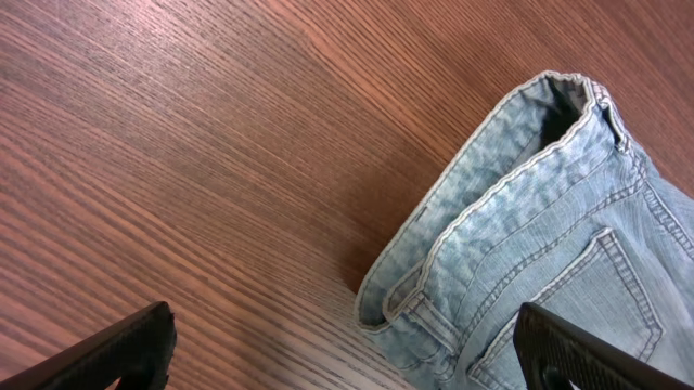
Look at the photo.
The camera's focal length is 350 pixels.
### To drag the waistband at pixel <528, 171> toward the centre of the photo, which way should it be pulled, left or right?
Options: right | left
left

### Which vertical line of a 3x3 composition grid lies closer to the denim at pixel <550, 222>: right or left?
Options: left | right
right

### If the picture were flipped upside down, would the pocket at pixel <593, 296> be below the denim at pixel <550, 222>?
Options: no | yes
no

